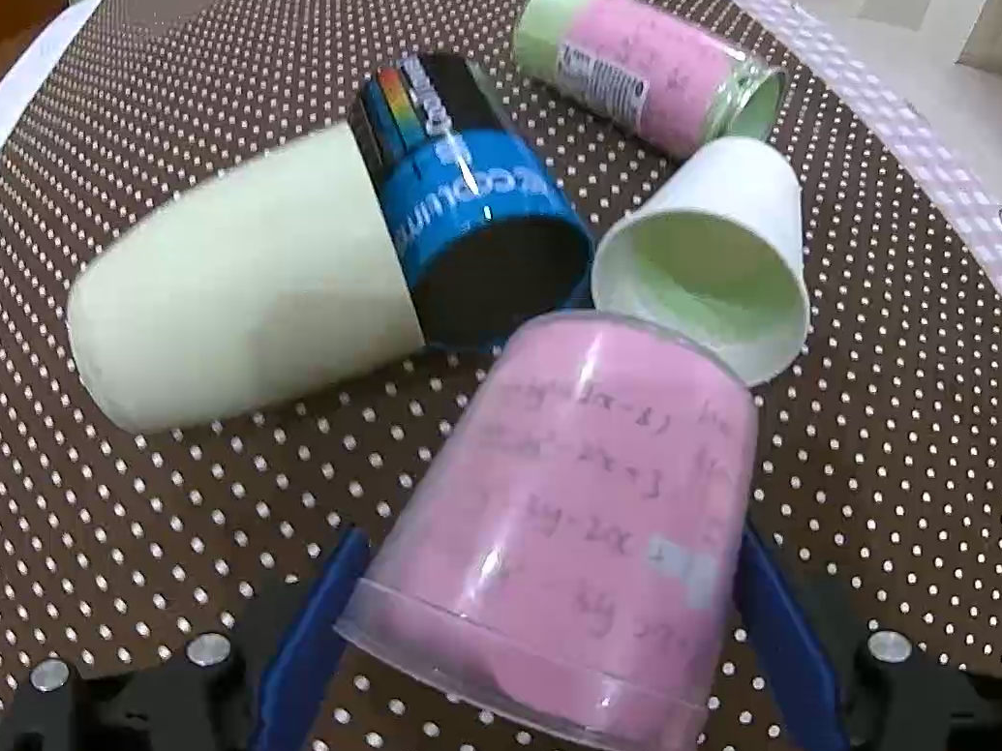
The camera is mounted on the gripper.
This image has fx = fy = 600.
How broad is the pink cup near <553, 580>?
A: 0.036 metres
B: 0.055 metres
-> B: 0.055 metres
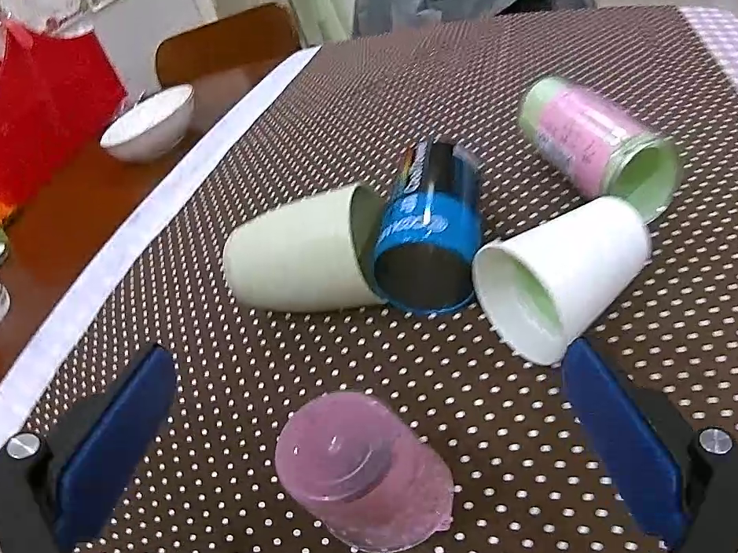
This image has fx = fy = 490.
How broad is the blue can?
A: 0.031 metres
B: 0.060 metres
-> B: 0.060 metres
